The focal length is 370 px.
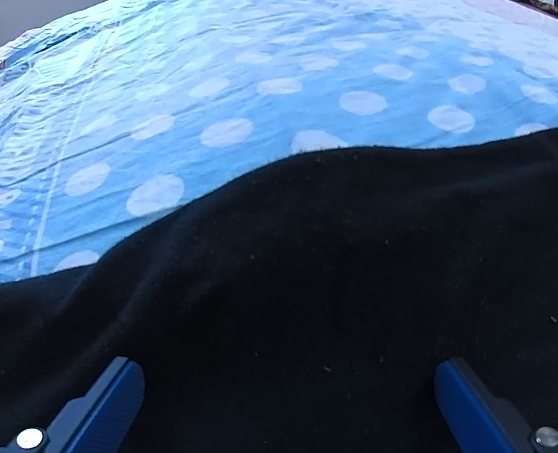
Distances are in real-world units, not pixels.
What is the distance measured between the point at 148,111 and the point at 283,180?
0.165m

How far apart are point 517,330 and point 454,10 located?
545mm

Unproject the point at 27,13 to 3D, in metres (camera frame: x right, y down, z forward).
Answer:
(-1.517, -1.336, 1.523)

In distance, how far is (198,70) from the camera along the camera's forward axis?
11.62 inches

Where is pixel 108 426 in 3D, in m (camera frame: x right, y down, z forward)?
(-0.045, 0.051, 0.077)

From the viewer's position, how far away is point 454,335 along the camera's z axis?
10.3 cm

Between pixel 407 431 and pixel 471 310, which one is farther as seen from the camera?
pixel 471 310

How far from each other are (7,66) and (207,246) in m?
0.874

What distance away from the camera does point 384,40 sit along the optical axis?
12.51 inches

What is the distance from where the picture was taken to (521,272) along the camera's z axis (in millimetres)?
113

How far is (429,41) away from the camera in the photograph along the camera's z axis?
0.310 metres

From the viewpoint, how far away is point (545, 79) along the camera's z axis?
0.227 m

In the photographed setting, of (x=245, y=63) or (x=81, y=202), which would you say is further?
(x=245, y=63)

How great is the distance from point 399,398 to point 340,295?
0.037 metres

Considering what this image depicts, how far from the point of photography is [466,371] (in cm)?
8.5

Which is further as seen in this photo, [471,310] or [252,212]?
[252,212]

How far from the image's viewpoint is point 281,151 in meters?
0.191

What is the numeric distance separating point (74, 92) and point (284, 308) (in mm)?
352

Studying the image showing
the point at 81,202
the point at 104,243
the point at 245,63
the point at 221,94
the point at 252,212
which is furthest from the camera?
the point at 245,63

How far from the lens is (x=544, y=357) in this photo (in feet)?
0.300

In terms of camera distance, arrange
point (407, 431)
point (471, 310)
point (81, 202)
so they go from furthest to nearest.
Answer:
point (81, 202) > point (471, 310) > point (407, 431)

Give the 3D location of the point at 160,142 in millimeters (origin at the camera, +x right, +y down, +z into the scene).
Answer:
(-74, -53, 215)

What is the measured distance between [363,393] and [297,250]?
0.050 m
